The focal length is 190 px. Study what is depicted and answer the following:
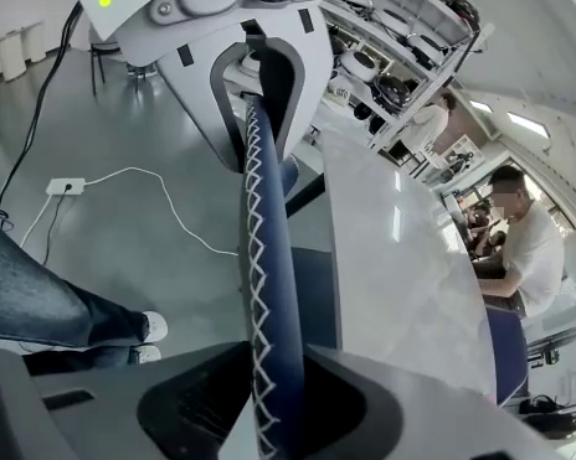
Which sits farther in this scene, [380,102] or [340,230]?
[380,102]

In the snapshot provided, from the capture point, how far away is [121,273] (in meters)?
0.68

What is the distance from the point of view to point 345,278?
206 mm

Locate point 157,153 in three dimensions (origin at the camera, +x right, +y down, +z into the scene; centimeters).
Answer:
(-88.8, -55.4, 109.3)

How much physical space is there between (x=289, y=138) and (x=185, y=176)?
120.4cm

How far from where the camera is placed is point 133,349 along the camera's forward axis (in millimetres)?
514

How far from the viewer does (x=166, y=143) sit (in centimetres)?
117.2

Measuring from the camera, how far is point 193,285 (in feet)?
2.68

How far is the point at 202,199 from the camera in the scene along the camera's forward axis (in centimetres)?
107.4

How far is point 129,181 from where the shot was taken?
90.7cm

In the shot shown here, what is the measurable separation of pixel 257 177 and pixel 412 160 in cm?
591.8

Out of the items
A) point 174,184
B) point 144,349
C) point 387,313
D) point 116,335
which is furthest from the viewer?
point 174,184

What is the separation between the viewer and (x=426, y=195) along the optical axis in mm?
567

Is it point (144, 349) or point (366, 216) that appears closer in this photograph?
point (366, 216)

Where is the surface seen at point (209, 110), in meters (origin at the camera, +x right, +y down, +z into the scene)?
(-0.048, -0.076, 0.103)

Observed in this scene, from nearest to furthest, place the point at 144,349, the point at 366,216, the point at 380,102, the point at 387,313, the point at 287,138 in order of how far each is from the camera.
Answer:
the point at 287,138 < the point at 387,313 < the point at 366,216 < the point at 144,349 < the point at 380,102

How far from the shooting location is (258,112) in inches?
5.02

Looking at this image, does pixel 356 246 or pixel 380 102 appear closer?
pixel 356 246

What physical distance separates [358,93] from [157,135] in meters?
1.50

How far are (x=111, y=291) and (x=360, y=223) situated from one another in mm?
1021

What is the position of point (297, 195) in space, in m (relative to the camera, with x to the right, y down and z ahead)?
(0.028, -0.106, 0.568)

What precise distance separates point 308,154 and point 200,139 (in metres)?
1.27

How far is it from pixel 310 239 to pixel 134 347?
45.29 inches
